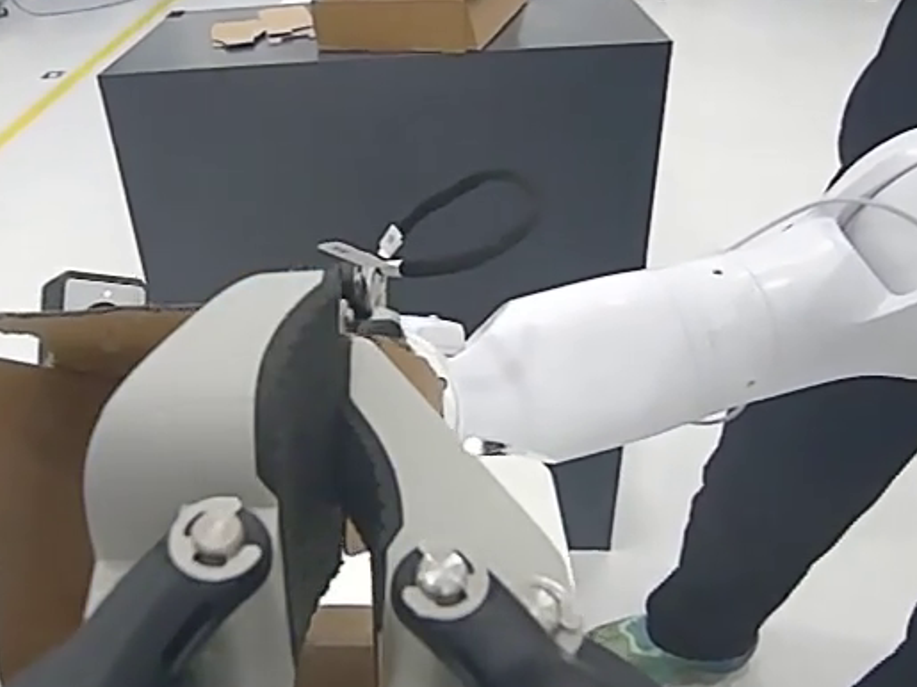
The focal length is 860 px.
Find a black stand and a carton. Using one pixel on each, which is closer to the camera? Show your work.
Black stand: pixel (392, 166), depth ≈ 112.2 cm
Carton: pixel (32, 476), depth ≈ 17.3 cm
Depths: 17.3 < 112.2
Closer: carton
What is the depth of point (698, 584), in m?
1.16
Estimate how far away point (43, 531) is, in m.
0.17
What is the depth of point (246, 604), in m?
0.09
